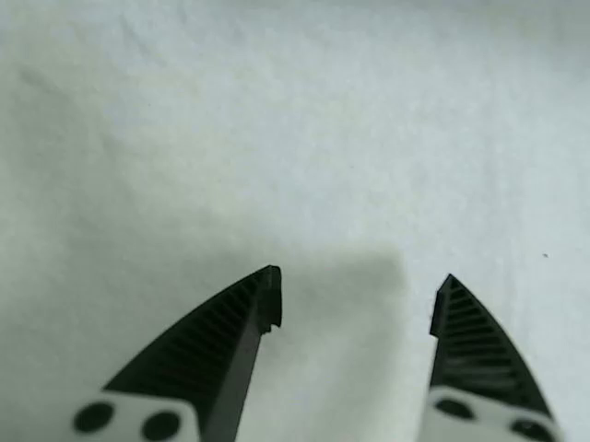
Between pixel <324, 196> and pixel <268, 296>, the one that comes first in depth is pixel <268, 296>.
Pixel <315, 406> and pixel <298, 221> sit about 6 centimetres from each other.
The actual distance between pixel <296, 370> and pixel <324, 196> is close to 6 centimetres.
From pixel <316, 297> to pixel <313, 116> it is 6 centimetres.
